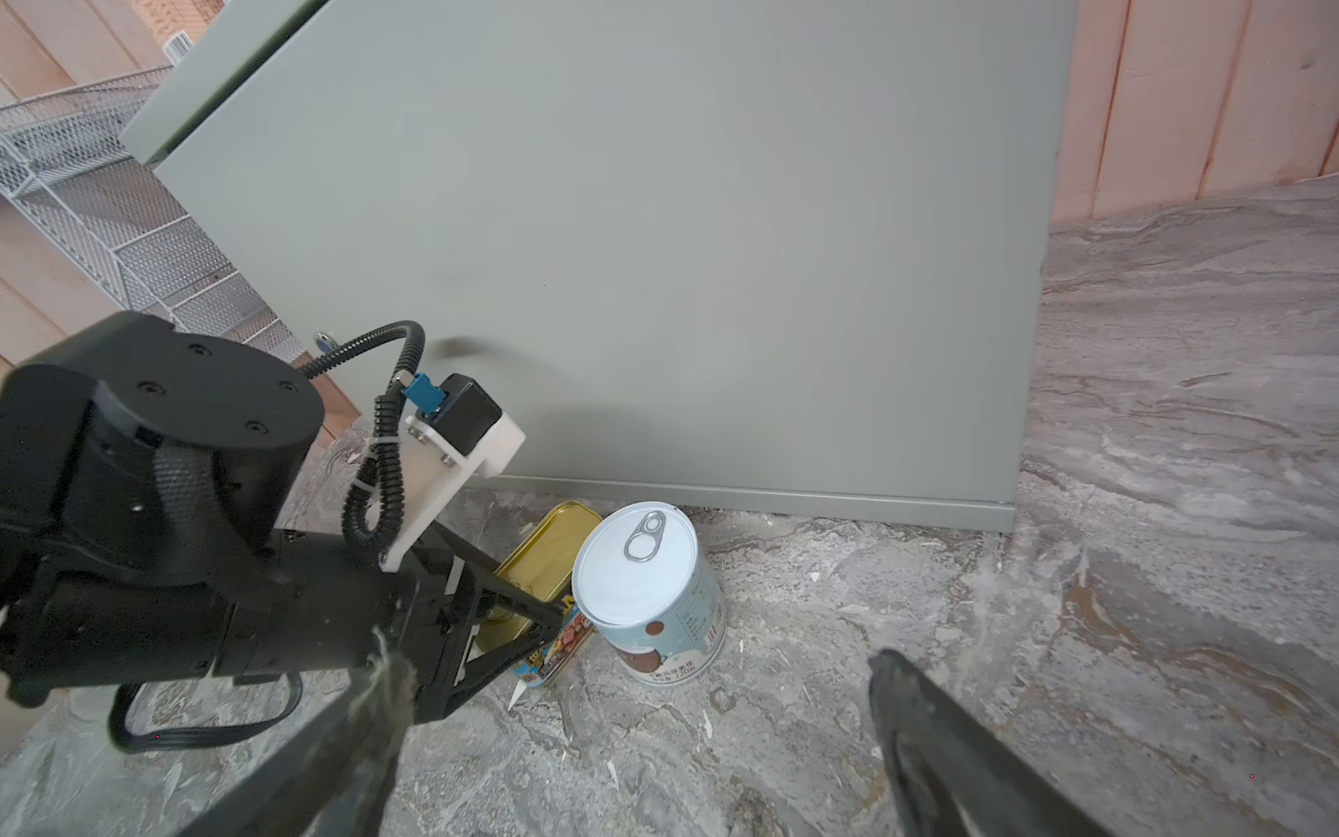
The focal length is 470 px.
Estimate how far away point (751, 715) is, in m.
0.240
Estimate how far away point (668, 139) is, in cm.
19.3
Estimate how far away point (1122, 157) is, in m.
0.423
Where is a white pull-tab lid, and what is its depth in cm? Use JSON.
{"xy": [639, 553], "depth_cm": 26.5}
